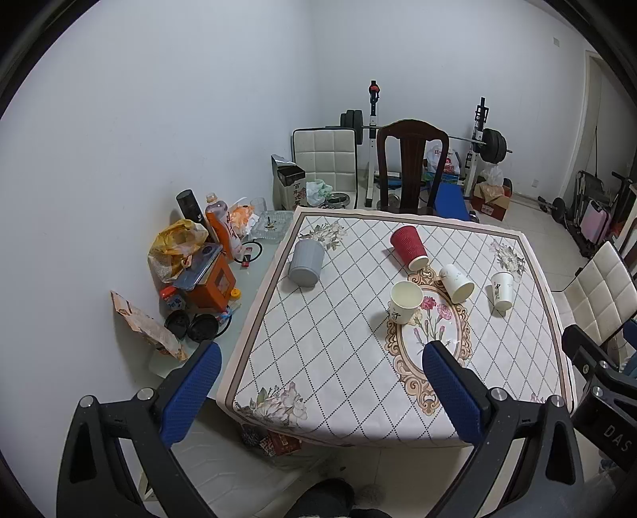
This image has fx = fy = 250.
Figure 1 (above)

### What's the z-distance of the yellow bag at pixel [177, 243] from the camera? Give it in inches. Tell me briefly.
Around 22.6 inches.

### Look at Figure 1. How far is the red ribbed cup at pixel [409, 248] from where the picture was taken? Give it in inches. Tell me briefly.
It's 24.5 inches away.

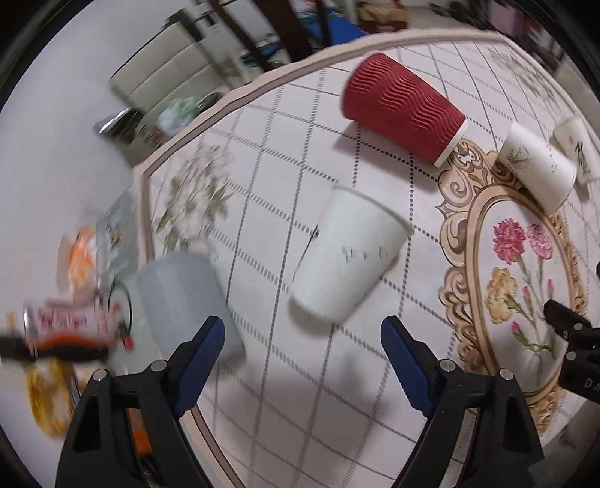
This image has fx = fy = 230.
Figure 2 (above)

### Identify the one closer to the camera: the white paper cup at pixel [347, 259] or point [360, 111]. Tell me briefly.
The white paper cup at pixel [347, 259], it seems.

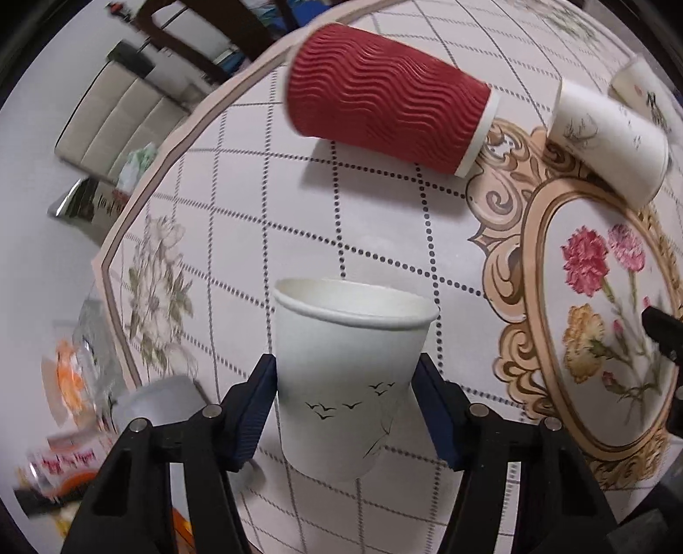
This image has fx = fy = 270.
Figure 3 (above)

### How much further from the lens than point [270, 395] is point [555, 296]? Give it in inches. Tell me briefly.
Approximately 1.4 inches.

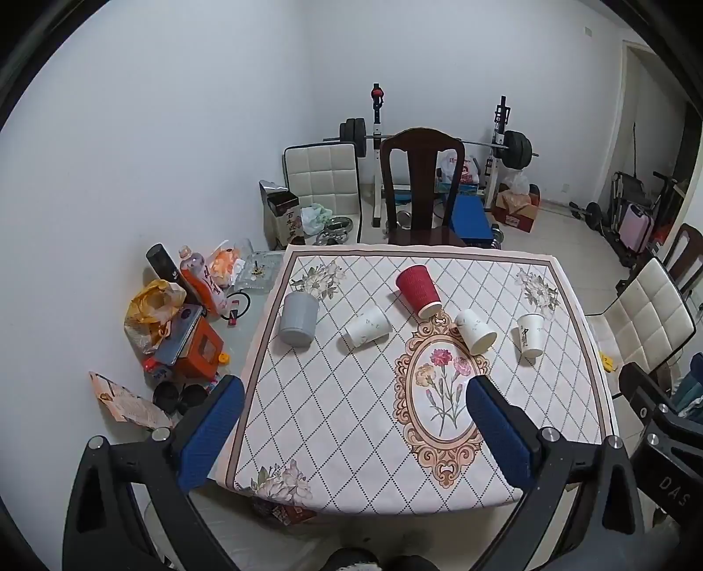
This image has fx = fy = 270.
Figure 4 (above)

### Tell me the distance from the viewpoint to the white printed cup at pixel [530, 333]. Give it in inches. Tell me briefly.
Roughly 20.1 inches from the viewpoint.

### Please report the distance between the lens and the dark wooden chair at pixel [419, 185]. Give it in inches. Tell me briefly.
It's 48.1 inches away.

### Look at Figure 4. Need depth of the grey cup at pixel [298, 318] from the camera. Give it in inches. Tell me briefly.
The camera is 22.4 inches from the grey cup at pixel [298, 318].

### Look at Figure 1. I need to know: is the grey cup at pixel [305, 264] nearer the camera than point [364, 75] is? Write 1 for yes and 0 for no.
1

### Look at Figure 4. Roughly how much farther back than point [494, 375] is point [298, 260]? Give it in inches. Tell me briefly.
My estimate is 11.3 inches.

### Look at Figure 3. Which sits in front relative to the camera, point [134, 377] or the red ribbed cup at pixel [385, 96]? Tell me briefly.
That's the red ribbed cup at pixel [385, 96].

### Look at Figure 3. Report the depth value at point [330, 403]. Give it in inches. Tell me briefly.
Roughly 3.4 inches.

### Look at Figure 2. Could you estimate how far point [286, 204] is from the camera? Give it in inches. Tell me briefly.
Its depth is about 9.2 inches.

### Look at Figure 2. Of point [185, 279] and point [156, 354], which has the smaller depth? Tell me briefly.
That would be point [185, 279].

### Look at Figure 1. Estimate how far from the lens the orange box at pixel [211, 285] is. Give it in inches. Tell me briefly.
21.9 inches or so.

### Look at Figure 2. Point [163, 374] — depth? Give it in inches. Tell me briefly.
Depth: 2.4 inches.

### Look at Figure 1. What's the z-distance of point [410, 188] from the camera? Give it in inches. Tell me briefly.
51.2 inches from the camera.

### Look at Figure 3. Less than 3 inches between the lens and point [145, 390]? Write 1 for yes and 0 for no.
0

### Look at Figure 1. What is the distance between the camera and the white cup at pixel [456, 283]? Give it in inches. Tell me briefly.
It's 20.8 inches away.

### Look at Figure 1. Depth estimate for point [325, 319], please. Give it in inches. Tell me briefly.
Around 22.6 inches.

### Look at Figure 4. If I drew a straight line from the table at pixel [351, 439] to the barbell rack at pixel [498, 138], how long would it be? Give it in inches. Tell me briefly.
Best guess: 88.6 inches.

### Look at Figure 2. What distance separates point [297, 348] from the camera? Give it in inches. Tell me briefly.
The depth is 8.1 inches.

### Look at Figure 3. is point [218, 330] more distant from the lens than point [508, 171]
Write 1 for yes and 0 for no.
1

